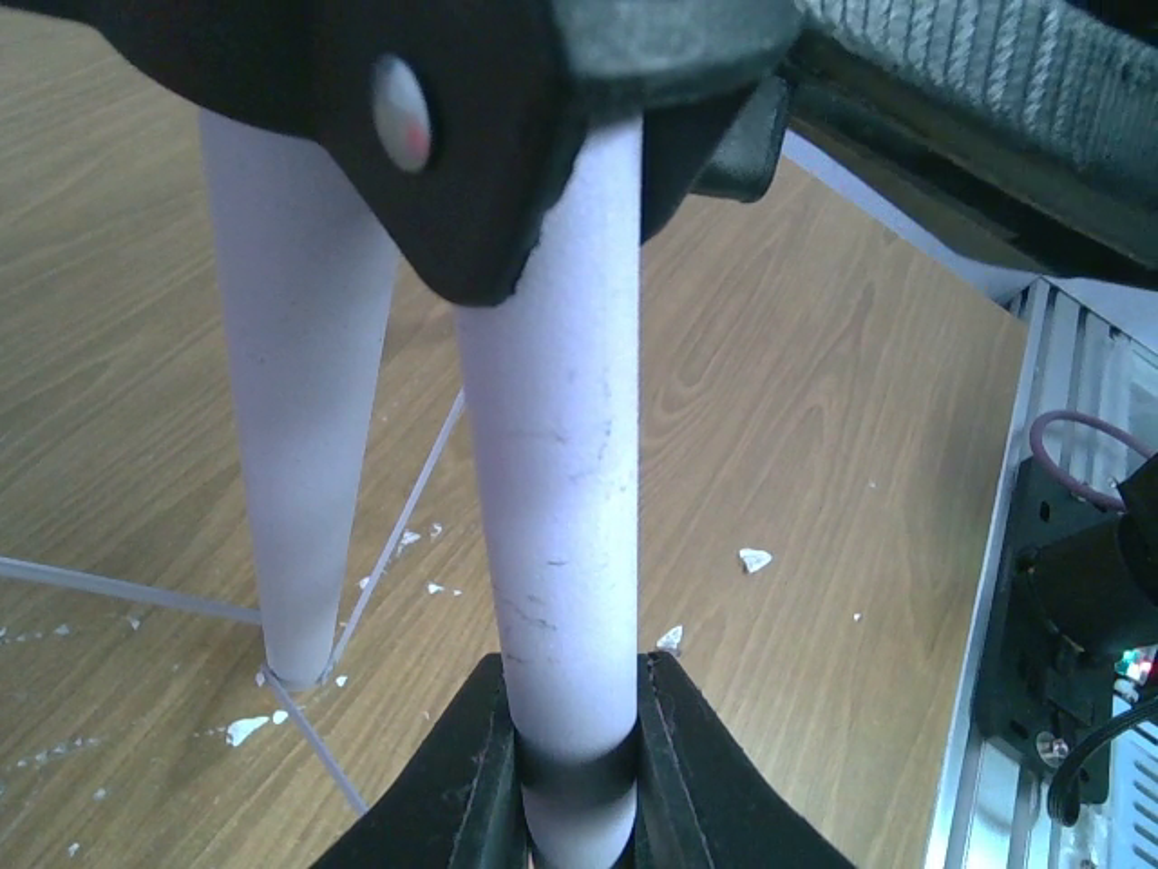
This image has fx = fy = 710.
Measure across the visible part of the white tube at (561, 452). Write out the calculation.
True size ≈ 1.4 cm
Edges: (477, 452), (638, 453)
Size in pixels = sqrt((638 - 477)^2 + (453 - 452)^2) = 161 px
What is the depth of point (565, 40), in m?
0.036
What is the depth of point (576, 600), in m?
0.064
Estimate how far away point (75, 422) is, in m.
0.276
